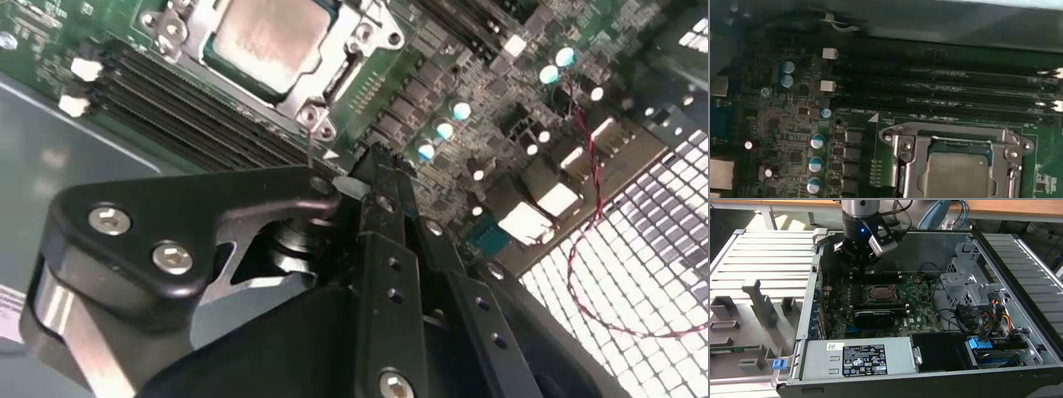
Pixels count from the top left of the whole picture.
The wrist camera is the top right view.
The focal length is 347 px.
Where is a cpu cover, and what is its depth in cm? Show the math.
Location: (954, 136)
Edges: (891, 173), (1020, 185)
Size in pixels = √((1020 − 891)² + (185 − 173)²) = 130 px
Physical size ≈ 8.4 cm
Distance = focal length × physical size ÷ size in pixels = 347 × 8.4 ÷ 130 = 22.4 cm
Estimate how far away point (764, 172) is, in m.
0.22
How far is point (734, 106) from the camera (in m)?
0.23
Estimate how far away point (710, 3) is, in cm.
14.0
